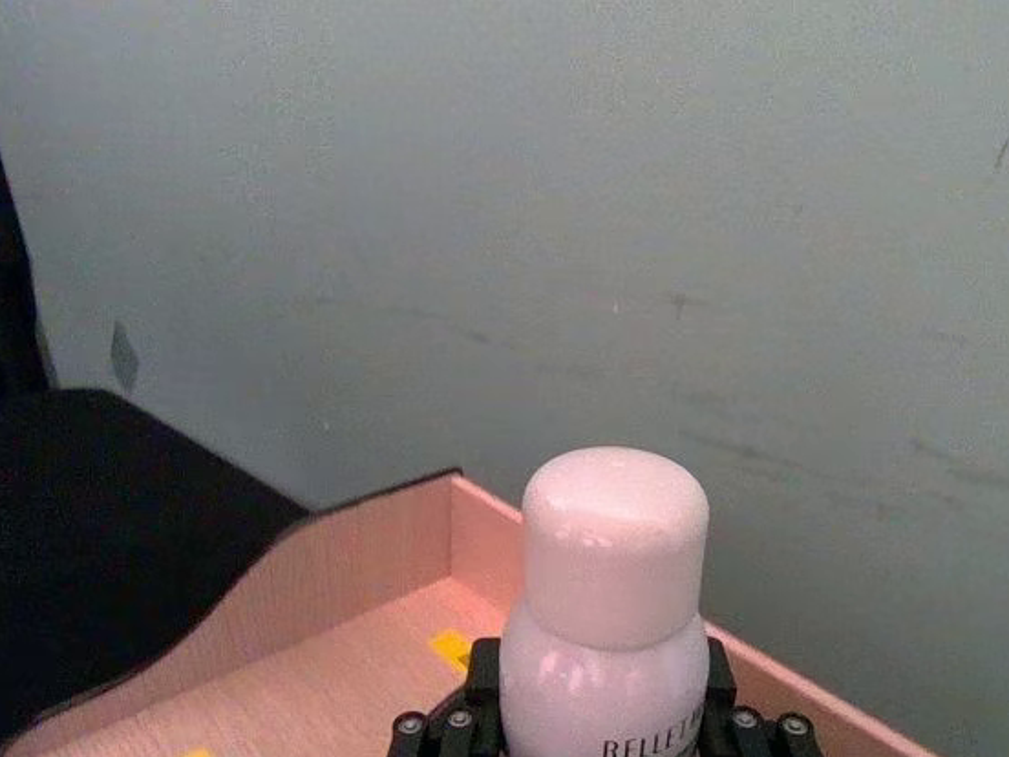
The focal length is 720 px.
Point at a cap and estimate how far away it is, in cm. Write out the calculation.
Position in the image: (616, 538)
Endpoints: (616, 448), (616, 648)
Apparent size = 648 - 448 = 200 px
Real size ~ 3.5 cm
Depth = focal length * real size / apparent size = 720 * 3.5 / 200 = 12.6 cm
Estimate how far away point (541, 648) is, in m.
0.128
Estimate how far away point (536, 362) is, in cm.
37.4
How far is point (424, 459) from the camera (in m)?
0.457
